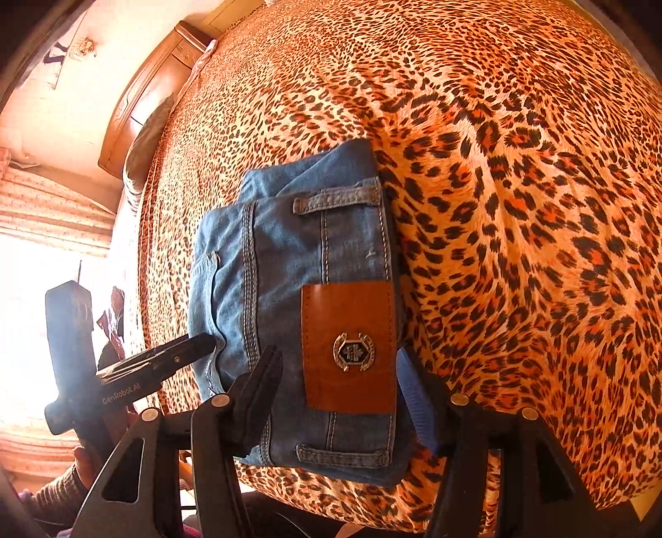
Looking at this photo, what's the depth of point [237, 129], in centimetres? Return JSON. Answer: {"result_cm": 28.0}
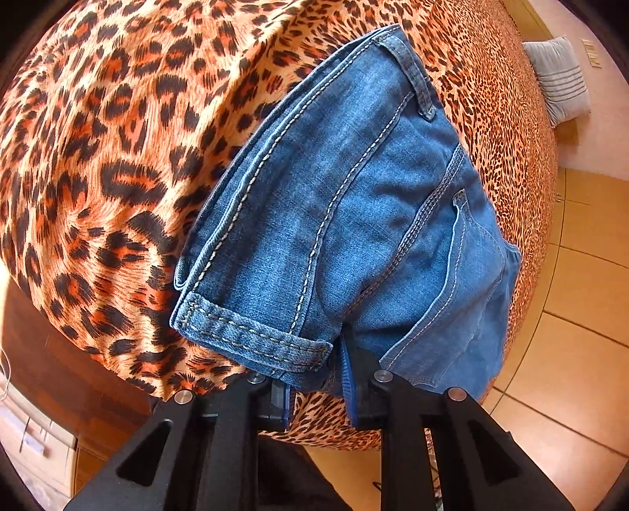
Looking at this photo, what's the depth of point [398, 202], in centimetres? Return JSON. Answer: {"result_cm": 10.3}
